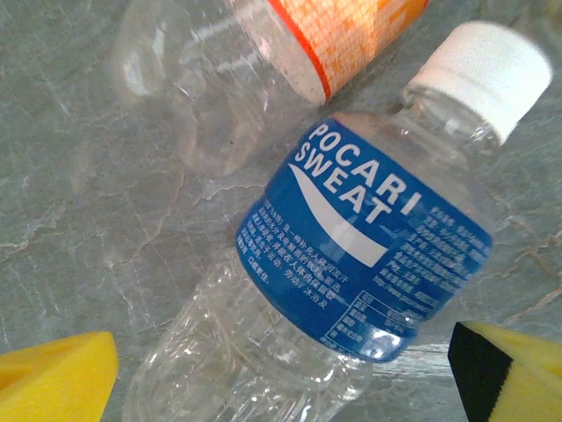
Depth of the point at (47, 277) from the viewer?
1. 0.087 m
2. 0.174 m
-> 2
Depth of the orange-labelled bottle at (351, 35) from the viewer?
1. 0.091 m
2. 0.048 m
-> 1
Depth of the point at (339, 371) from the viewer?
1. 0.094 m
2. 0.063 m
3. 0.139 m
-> 1
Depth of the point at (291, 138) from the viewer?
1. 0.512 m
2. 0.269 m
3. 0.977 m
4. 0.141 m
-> 4
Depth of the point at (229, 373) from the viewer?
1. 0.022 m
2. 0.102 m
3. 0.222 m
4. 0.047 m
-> 2
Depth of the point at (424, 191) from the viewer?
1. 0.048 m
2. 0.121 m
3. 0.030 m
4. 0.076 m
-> 4
